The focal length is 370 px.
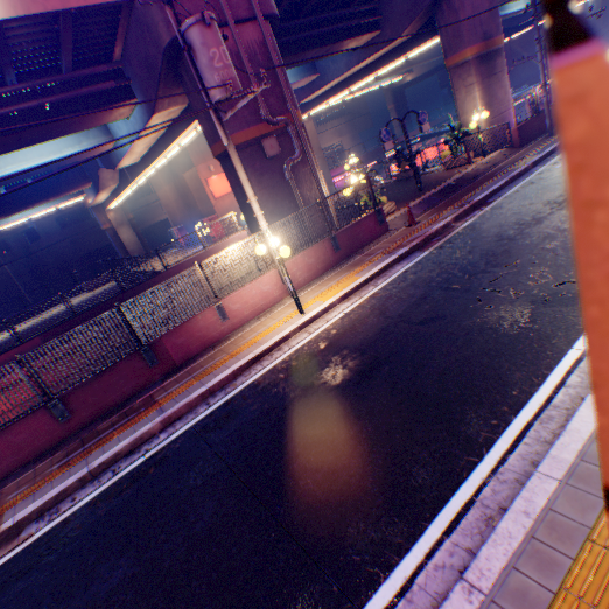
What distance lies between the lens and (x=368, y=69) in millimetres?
23781

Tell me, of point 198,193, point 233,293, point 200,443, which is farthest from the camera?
point 198,193

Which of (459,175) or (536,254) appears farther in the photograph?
(459,175)

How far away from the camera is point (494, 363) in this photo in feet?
19.5

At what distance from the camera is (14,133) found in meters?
12.0

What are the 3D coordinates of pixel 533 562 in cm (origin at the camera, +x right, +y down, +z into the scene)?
(195, 221, 320)

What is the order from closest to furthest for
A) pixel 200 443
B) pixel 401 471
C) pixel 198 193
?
pixel 401 471
pixel 200 443
pixel 198 193

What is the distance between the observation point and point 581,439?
13.3ft

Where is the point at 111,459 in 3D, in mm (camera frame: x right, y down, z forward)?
(-3886, 3115, 7279)

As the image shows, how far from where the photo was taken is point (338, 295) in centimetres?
1041

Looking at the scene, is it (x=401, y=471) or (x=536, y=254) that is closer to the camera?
(x=401, y=471)

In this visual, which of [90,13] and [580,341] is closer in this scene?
[580,341]

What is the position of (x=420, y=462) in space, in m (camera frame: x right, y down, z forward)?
(1.48, 2.02, 4.77)

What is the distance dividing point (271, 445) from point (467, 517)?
3.15 meters

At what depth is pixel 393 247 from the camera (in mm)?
12385

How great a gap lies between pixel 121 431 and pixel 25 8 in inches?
422

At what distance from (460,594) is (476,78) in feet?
72.2

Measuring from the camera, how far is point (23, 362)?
8.01 m

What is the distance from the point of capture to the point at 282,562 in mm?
4202

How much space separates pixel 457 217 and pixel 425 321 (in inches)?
265

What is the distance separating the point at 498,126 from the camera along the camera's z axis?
60.7ft

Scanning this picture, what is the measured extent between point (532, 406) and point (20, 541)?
8.47 m

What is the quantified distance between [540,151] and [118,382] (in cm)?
1881
